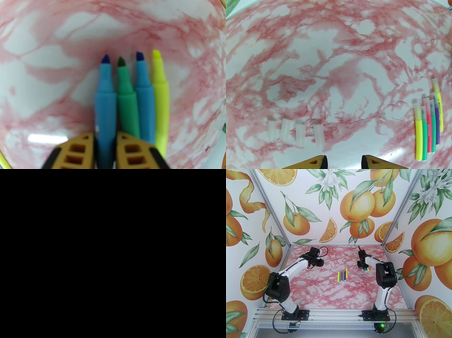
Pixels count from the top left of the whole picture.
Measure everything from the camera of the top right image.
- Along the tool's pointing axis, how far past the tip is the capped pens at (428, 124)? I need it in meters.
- 0.104 meters
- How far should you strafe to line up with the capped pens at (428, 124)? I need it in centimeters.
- right: 19.0 centimeters
